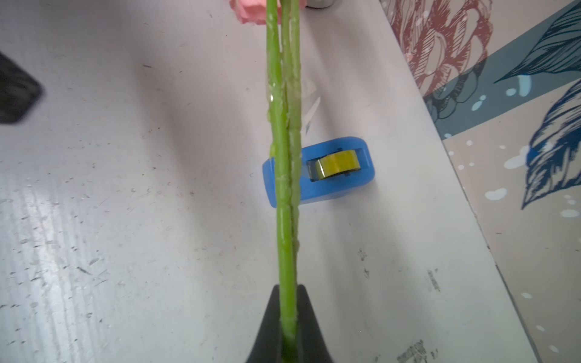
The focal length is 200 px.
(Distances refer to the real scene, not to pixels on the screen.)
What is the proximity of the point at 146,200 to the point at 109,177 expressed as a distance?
0.036m

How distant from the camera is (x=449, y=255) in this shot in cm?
30.5

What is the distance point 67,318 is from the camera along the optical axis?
0.503ft

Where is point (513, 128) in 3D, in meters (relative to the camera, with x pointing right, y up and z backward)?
(0.348, 0.073, -0.314)

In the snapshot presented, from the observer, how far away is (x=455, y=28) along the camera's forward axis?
34.5 centimetres

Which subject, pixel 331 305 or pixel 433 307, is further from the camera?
pixel 433 307

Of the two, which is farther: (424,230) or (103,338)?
(424,230)

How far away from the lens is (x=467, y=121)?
0.360 meters

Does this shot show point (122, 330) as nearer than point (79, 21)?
Yes

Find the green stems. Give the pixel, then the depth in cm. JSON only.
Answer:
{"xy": [284, 157], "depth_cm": 7.3}

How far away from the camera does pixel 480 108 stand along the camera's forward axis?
341 mm

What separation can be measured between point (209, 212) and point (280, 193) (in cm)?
15.5

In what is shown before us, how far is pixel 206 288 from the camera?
0.618 feet

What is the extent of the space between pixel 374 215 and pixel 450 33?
33.6 cm

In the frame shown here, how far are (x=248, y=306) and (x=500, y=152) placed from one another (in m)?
0.438

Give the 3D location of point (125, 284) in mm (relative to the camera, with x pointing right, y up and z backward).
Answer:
(-136, -82, -170)

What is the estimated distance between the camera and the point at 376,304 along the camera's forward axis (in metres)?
0.245

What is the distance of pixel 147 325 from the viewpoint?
16.8 cm
